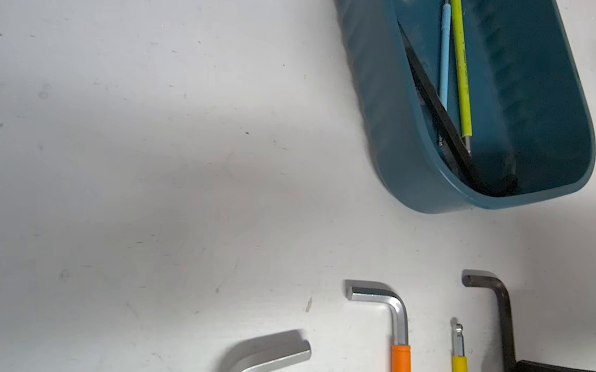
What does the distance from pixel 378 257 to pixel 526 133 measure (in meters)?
0.17

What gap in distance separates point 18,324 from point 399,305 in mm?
188

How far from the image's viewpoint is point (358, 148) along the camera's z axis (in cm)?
24.3

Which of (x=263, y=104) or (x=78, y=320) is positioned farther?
(x=263, y=104)

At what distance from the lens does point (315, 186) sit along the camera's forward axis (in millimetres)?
225

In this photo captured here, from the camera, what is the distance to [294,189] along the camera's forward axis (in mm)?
220

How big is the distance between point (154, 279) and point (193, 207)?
3.9cm

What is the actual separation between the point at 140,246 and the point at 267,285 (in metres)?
0.07

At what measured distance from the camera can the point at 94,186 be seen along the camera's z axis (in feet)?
0.62

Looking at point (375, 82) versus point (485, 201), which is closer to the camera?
point (485, 201)

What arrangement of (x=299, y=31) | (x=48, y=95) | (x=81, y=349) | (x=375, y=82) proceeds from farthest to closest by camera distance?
(x=299, y=31)
(x=375, y=82)
(x=48, y=95)
(x=81, y=349)

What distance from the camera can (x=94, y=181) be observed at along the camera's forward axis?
0.19 metres

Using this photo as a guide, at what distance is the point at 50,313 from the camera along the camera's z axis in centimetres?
16.7

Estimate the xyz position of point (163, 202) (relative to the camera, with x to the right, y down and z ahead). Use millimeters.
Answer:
(-68, 9, 195)

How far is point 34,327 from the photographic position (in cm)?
16.4

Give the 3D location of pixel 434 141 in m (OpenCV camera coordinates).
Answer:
(0.107, -0.032, 0.266)

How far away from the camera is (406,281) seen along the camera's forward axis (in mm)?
225

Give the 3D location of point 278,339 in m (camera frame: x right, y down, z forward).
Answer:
(-0.010, 0.080, 0.190)

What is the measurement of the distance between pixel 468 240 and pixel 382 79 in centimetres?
13.1

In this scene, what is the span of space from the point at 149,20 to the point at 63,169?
0.09 m

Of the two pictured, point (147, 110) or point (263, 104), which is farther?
point (263, 104)

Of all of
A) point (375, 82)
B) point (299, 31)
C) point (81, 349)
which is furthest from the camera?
point (299, 31)

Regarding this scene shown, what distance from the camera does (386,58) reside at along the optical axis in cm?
20.6
